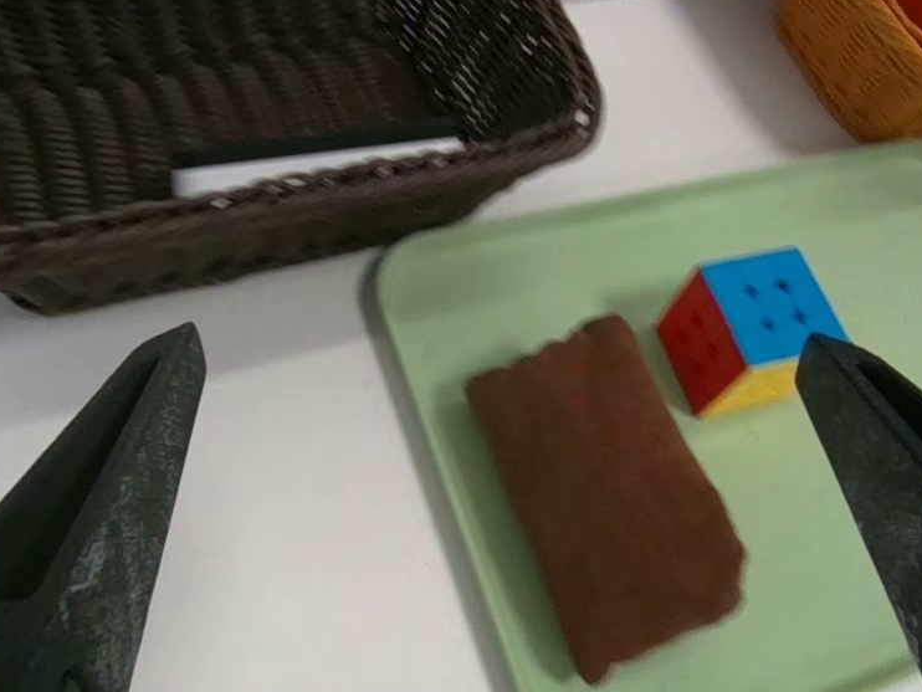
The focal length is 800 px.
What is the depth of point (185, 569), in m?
0.328
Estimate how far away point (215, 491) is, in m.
0.344
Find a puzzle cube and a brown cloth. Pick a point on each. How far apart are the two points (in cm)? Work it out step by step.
Puzzle cube: pixel (747, 309), depth ≈ 35.7 cm
Brown cloth: pixel (615, 500), depth ≈ 30.4 cm
Gap in the image plane ≈ 10.4 cm
Depth gap = 35.7 − 30.4 = 5.3 cm
Total distance = √(gap in the image plane² + depth gap²) = √(10.4² + 5.3²) = 11.7 cm
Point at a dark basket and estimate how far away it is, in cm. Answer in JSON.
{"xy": [46, 61], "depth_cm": 40.4}
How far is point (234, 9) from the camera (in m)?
0.418
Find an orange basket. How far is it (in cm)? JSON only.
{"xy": [896, 90], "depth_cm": 44.7}
